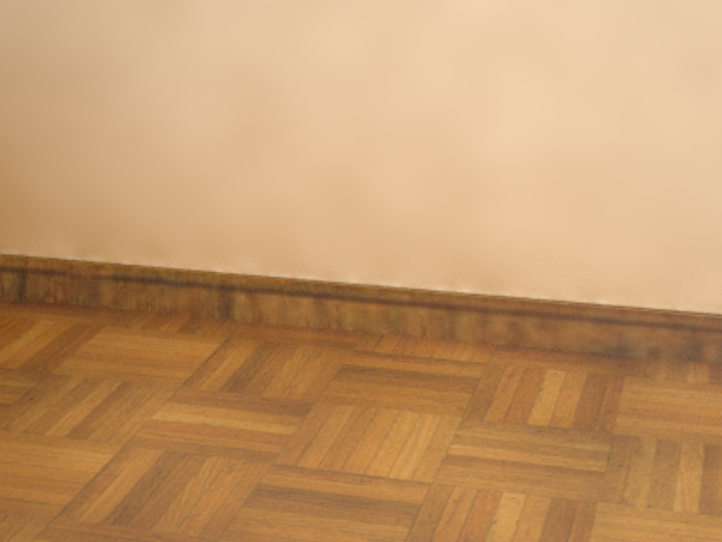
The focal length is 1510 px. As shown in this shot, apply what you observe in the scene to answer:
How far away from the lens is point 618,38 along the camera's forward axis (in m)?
2.79

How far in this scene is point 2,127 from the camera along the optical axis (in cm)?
316

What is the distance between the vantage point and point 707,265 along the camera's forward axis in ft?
9.46

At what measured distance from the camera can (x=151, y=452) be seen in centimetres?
255

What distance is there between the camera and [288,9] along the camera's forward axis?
293cm

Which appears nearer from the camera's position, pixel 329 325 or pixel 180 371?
pixel 180 371

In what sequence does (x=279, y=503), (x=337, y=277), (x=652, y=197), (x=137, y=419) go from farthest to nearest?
(x=337, y=277)
(x=652, y=197)
(x=137, y=419)
(x=279, y=503)

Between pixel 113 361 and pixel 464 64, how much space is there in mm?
880

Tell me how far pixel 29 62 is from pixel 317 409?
3.23 ft

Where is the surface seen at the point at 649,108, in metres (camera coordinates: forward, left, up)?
(2.82, -0.54, 0.30)

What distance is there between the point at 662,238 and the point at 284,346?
2.49 feet

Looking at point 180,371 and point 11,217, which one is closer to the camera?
point 180,371

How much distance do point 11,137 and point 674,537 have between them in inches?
63.8

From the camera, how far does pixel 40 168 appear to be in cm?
317

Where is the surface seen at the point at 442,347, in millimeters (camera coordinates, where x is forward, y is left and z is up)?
(3008, -158, -146)

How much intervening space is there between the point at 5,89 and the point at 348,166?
29.6 inches

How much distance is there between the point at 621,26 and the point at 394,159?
1.69ft

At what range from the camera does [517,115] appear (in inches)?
114

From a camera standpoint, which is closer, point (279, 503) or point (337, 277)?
point (279, 503)

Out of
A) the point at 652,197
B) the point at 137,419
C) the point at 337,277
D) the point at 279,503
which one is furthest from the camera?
the point at 337,277

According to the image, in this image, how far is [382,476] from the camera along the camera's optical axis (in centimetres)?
248

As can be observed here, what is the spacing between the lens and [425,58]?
2895 millimetres

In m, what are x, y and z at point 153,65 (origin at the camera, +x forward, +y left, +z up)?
(3.04, 0.42, 0.41)
